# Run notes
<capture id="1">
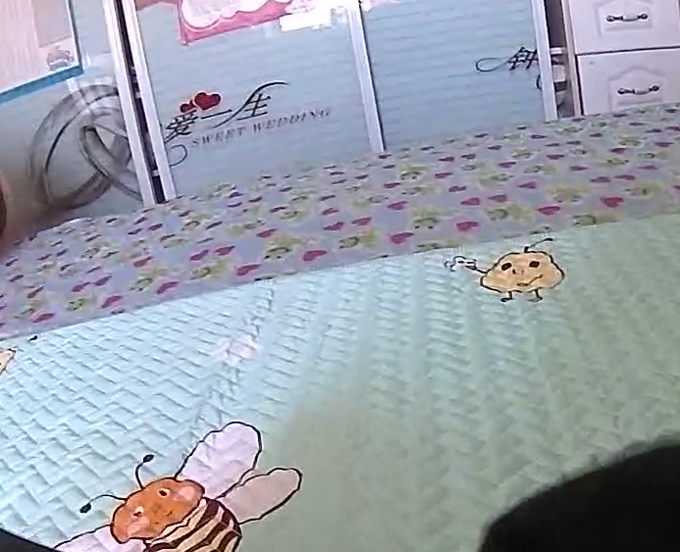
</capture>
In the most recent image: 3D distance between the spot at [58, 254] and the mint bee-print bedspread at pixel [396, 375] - 93.9 centimeters
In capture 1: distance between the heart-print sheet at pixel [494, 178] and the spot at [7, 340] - 67.9 centimeters
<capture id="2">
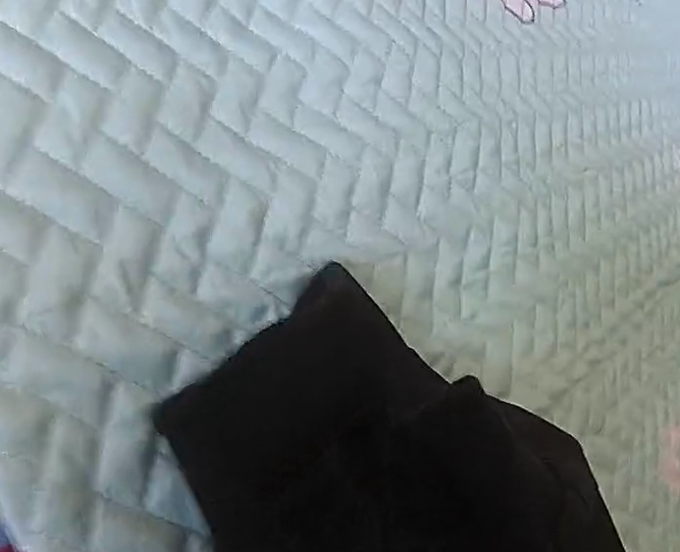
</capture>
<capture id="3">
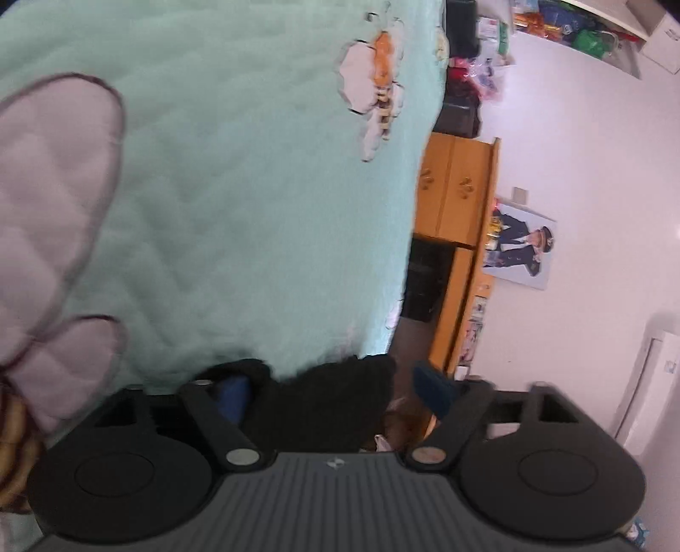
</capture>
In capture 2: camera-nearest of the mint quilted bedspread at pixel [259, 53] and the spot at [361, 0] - the mint quilted bedspread at pixel [259, 53]
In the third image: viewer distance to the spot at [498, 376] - 156.1 centimeters
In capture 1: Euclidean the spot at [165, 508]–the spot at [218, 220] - 78.1 centimeters
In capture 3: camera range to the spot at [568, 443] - 5.2 centimeters
